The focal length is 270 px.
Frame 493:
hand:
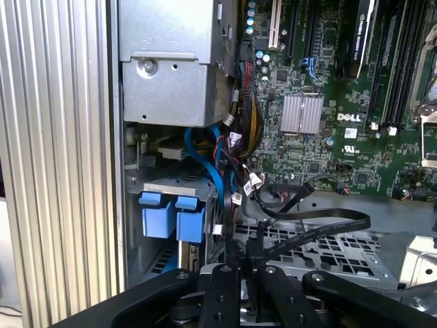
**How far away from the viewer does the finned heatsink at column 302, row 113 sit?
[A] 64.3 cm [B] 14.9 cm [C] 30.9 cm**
C

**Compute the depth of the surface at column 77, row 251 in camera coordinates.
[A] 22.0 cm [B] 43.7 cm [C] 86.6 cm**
B

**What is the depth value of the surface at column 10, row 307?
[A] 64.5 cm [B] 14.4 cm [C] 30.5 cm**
A

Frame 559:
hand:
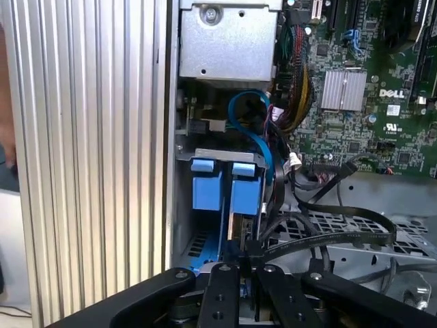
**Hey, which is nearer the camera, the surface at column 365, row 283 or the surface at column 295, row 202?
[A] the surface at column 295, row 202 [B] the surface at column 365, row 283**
B

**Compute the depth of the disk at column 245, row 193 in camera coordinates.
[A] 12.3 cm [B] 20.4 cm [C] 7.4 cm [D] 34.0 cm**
B

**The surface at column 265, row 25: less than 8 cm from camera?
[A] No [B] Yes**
A

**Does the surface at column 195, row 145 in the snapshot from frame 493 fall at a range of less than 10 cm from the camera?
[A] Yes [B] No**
B

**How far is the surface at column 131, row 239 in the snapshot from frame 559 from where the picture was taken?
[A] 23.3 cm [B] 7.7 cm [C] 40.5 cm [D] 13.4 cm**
C

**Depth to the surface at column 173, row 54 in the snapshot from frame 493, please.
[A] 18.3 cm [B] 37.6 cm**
A

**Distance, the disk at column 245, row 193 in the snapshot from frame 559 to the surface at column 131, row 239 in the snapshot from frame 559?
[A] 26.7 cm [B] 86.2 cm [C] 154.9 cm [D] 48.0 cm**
A

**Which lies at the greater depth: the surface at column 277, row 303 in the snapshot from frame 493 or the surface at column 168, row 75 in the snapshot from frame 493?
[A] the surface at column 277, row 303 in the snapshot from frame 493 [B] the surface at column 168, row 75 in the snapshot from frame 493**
B

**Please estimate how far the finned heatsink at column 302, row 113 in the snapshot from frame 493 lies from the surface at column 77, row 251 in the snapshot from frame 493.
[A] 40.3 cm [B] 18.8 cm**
A

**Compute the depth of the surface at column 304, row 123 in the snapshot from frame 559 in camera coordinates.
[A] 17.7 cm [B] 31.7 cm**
B

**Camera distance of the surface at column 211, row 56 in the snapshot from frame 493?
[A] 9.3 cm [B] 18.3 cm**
B

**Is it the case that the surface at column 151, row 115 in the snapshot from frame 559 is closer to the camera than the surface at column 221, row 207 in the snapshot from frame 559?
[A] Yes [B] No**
B

